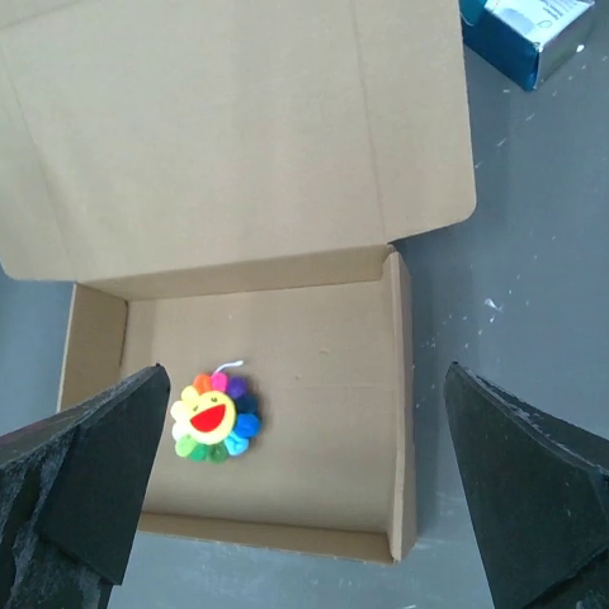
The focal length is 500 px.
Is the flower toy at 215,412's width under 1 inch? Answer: No
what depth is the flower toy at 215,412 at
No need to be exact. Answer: That's 0.37 meters.
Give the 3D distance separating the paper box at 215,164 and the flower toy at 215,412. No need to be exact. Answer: Around 0.18 meters.
